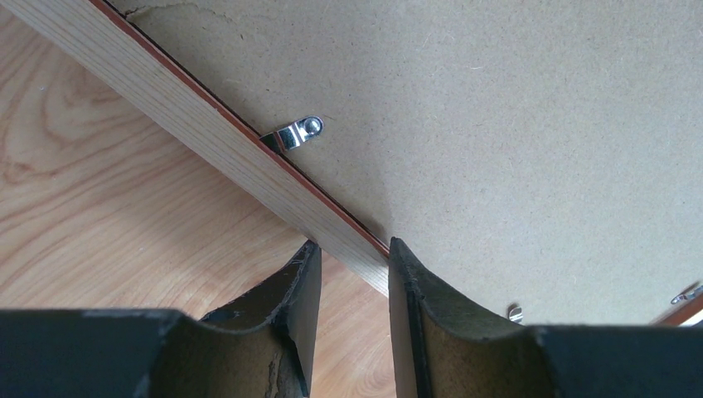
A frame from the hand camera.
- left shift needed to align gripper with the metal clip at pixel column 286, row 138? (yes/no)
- Yes
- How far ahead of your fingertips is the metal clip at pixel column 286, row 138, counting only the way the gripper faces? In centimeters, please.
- Approximately 2cm.
